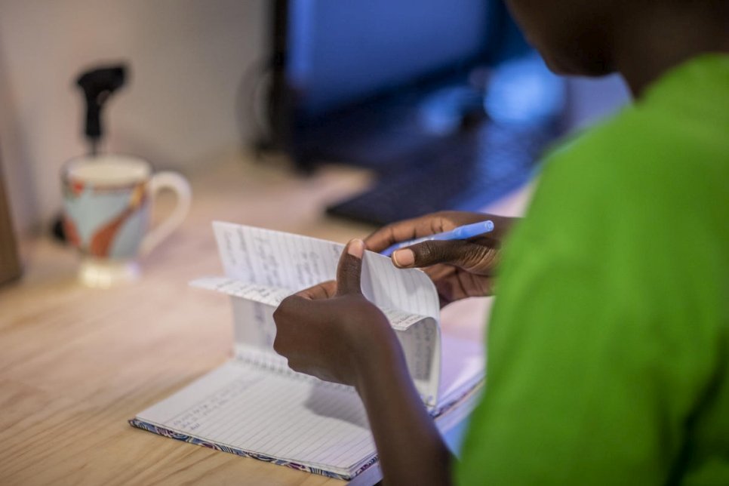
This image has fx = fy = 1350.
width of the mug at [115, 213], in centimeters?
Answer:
9.3 cm.
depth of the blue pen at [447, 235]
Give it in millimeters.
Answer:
959 mm.
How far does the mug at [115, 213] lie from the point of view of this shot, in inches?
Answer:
43.4 in.
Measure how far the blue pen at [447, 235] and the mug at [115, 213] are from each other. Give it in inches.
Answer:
11.8 in.
